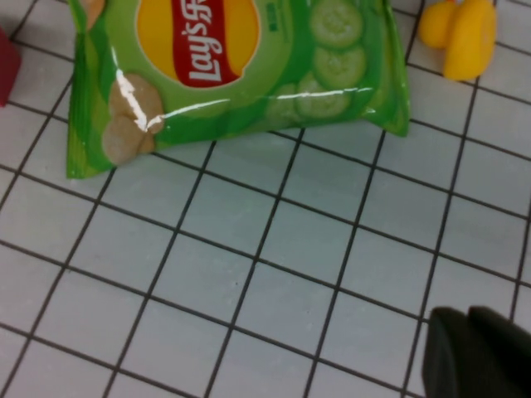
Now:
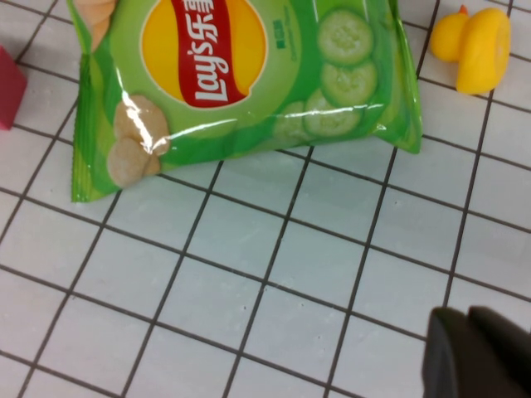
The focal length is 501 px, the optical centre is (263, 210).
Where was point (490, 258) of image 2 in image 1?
[473, 238]
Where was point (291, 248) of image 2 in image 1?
[282, 226]
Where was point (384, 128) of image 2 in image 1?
[373, 111]
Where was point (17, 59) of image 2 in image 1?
[12, 36]
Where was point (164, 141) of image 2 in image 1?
[159, 120]
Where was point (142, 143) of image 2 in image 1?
[136, 121]
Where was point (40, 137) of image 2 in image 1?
[35, 114]
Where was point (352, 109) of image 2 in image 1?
[342, 91]
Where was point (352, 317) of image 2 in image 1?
[340, 293]
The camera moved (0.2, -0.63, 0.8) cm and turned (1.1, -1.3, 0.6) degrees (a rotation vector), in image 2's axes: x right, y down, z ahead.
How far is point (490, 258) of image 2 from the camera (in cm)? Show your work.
Match in image 1: (473, 238)
Lens distortion: small
Corrected for the turn = (473, 238) rotated by (-1.1, 1.3, -0.6) degrees = (487, 246)
Disparity in y = 246 − 258 = -12 px
Pixels from centre = 246 − 210 = 36 px
Depth = (focal length × move down − pixels from centre × move ahead) ÷ disparity = (501 × (-0.63) − 36 × 0.8) ÷ (-12) = (-315.63 − 28.8) ÷ (-12) = -344.43 ÷ (-12) = 28.7 cm
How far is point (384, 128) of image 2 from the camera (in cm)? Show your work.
Match in image 1: (373, 111)
Lens distortion: small
Corrected for the turn = (373, 111) rotated by (-1.1, 1.3, -0.6) degrees = (384, 119)
Disparity in y = 119 − 128 = -9 px, too small to triangulate
Estimated depth ≈ 27.8 cm
